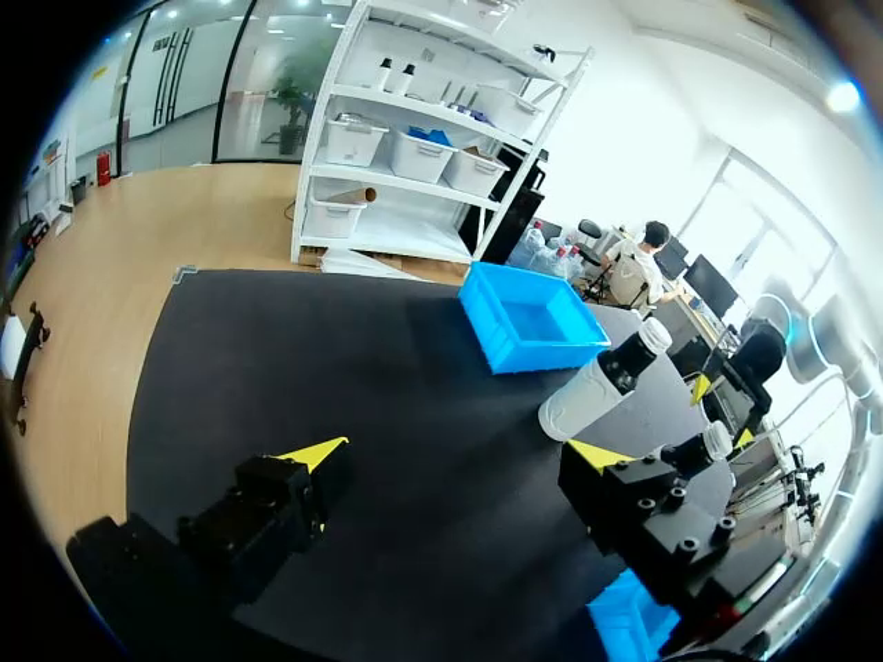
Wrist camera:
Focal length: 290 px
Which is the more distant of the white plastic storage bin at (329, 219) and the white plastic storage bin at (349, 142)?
white plastic storage bin at (329, 219)
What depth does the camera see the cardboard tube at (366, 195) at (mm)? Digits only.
1302
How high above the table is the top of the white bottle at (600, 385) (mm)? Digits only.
191
